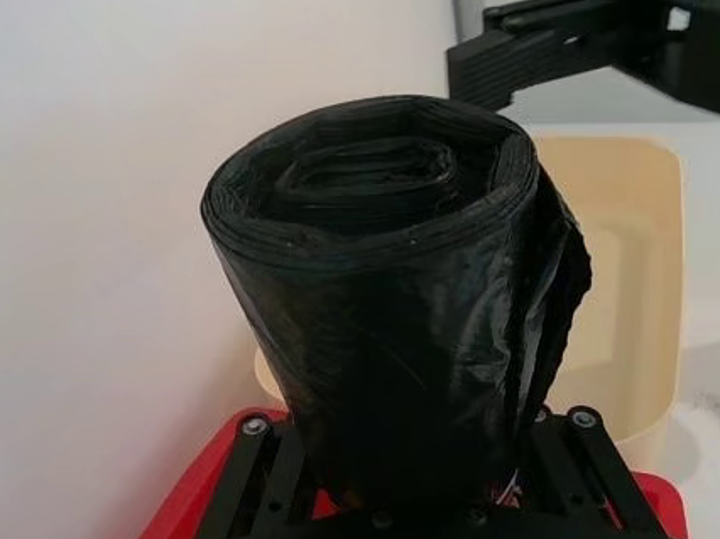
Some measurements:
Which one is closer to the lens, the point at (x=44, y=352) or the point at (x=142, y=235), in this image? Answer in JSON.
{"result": "point at (x=44, y=352)"}
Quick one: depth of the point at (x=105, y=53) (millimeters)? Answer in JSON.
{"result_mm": 341}
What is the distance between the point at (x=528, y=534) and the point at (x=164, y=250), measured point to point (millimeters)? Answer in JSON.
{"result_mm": 318}
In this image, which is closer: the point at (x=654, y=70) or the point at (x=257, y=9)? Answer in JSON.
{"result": "point at (x=654, y=70)"}
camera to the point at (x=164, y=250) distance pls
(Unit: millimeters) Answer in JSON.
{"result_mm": 390}
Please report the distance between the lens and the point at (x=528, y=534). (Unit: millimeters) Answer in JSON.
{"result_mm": 110}
